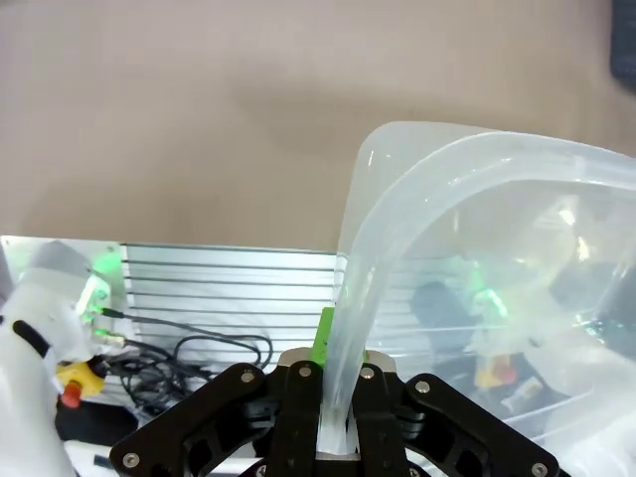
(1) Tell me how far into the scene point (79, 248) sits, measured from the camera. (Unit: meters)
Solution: 0.476
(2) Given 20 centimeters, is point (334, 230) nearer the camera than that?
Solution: No
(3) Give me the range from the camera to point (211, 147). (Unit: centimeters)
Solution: 31.5
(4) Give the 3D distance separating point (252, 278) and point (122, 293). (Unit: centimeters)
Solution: 21.9
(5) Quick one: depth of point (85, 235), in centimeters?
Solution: 33.2
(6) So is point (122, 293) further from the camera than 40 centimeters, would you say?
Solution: Yes
